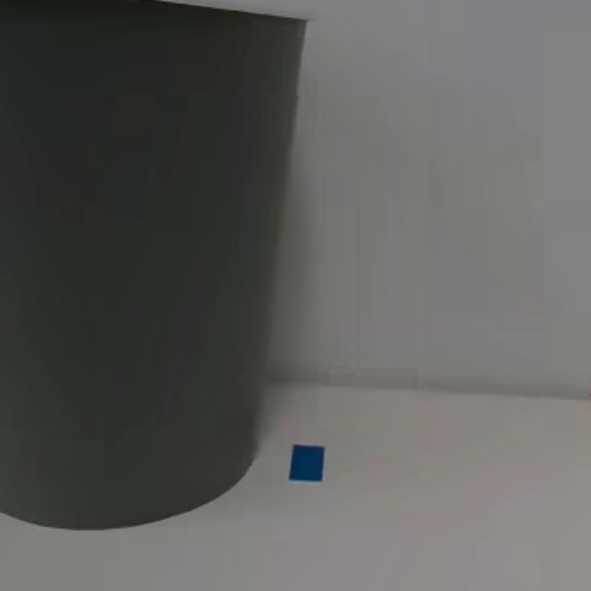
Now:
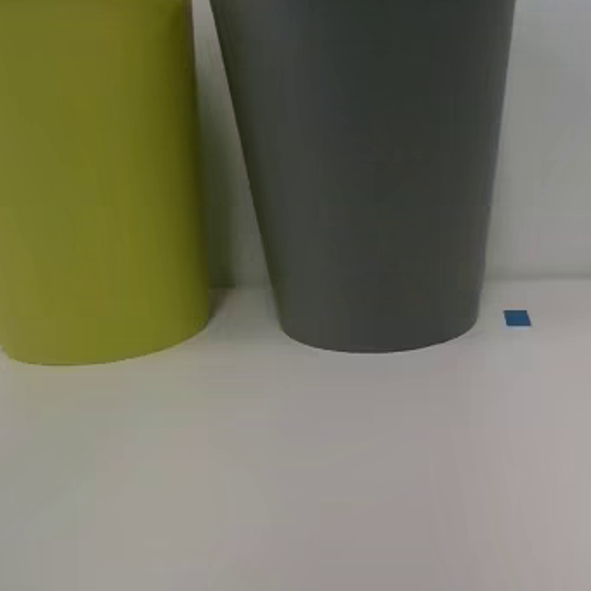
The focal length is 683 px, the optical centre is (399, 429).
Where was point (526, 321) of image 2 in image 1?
[322, 462]
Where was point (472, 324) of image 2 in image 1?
[245, 473]
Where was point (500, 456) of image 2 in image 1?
out of view
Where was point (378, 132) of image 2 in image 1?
[60, 236]
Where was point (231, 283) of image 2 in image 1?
out of view
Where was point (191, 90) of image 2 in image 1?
out of view
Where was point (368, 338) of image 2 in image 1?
[73, 505]
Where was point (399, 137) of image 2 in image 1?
[96, 246]
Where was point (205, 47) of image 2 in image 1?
out of view
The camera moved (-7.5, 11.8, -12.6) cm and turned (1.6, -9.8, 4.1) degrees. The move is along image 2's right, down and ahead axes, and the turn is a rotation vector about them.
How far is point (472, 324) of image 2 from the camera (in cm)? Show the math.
In image 1: (245, 473)
Lens distortion: small
With the camera's turn undone = (245, 473) rotated by (-1.6, 9.8, -4.1) degrees = (368, 498)
Disparity in y = 498 - 324 = 174 px
Pixels from centre = 498 - 429 = 69 px
Depth = (focal length * move down - pixels from centre * move ahead) / disparity = (683 * 11.8 - 69 * (-12.6)) / 174 = (8059.4 - (-869.4)) / 174 = 8928.8 / 174 = 51.3 cm
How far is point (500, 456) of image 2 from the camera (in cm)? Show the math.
In image 1: out of view, so can't triangulate
Depth by eye ≈ 35.1 cm
